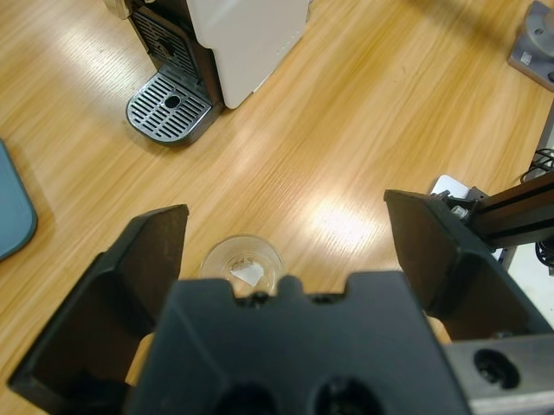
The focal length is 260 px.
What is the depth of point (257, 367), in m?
0.04
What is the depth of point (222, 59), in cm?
25.4
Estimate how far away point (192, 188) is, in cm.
31.3
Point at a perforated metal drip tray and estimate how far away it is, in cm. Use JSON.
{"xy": [164, 110], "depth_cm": 30.6}
